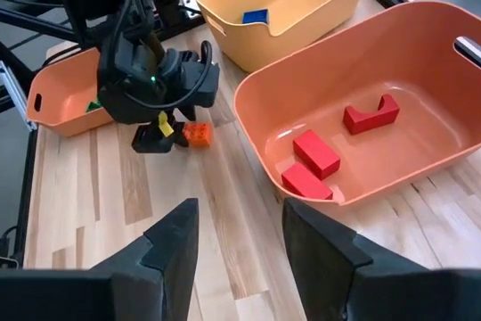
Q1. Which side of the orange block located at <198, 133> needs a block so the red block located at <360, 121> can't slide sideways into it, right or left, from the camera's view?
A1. Right

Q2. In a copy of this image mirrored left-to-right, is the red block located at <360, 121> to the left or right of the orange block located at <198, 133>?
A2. Left

